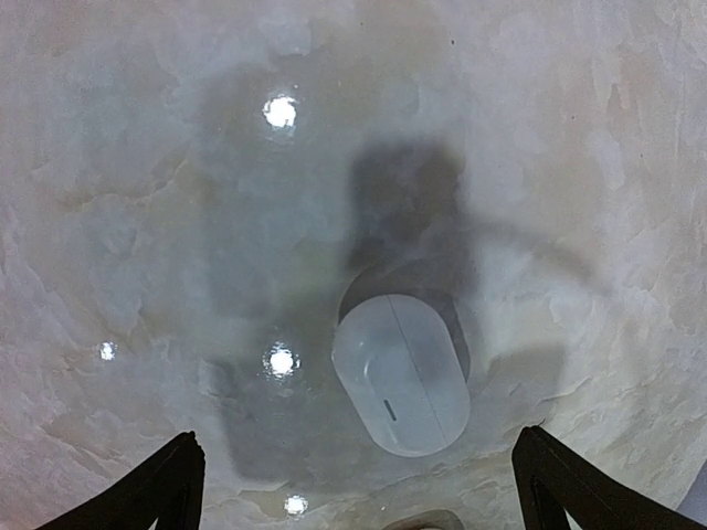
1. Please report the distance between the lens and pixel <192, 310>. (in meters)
0.131 meters
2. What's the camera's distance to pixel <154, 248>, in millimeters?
124 millimeters
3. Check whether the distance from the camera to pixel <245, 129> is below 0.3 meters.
yes
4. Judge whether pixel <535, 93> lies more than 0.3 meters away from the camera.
no
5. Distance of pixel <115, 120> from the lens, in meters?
0.111 meters
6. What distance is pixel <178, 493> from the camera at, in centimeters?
7.7 centimeters
